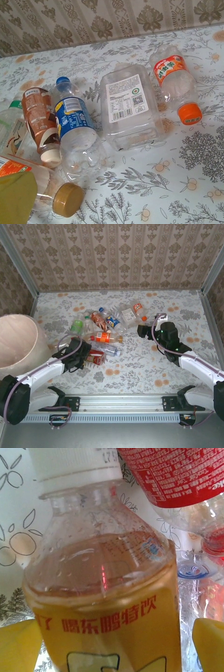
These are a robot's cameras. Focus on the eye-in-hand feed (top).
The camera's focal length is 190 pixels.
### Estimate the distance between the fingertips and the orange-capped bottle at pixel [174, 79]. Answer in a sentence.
The gap from the gripper tips to the orange-capped bottle at pixel [174, 79] is around 21.5 cm.

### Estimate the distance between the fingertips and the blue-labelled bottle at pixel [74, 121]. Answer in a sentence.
The gap from the gripper tips to the blue-labelled bottle at pixel [74, 121] is around 21.7 cm.

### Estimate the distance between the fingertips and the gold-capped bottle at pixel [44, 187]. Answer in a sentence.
The gap from the gripper tips to the gold-capped bottle at pixel [44, 187] is around 22.4 cm.

